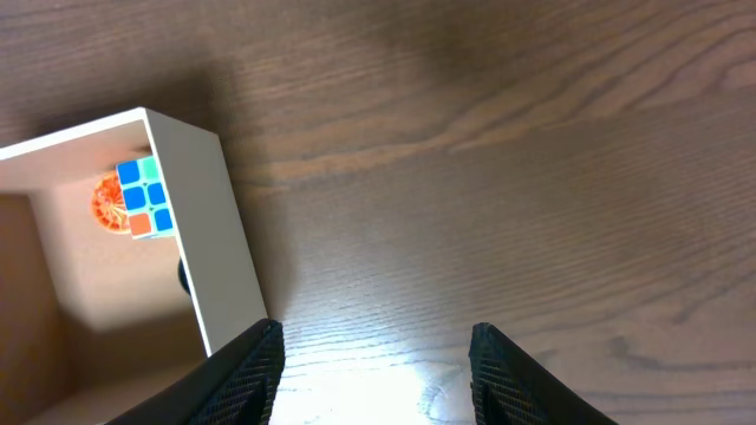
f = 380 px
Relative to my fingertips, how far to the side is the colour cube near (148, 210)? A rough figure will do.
left by 6 in

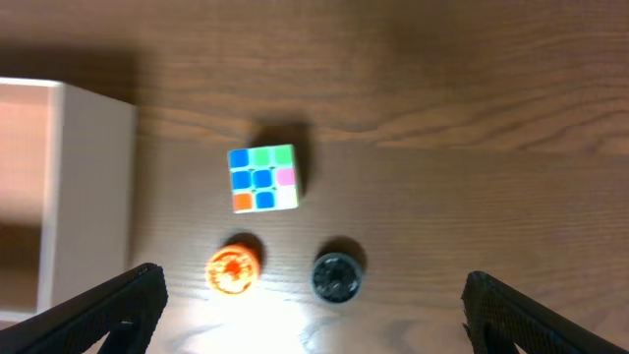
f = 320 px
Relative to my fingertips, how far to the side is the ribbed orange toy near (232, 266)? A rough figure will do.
left by 3 in

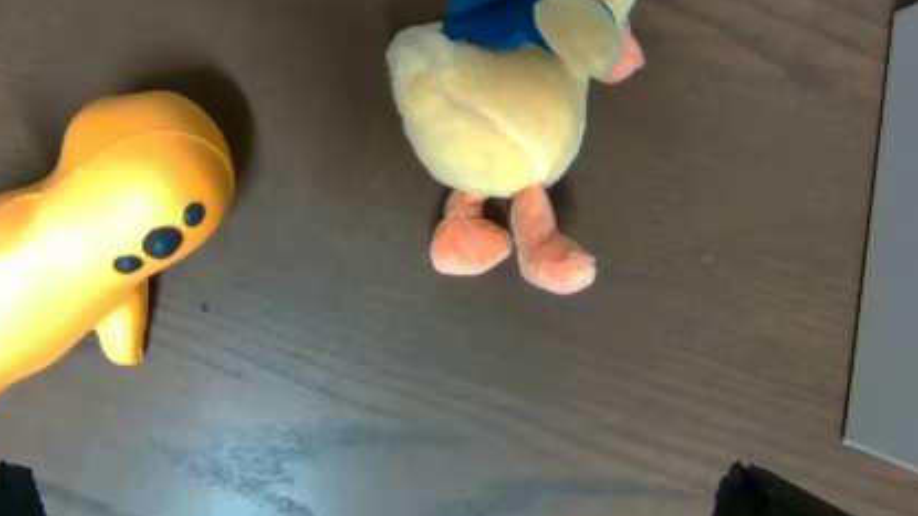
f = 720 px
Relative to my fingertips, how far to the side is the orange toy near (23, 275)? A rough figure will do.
left by 5 in

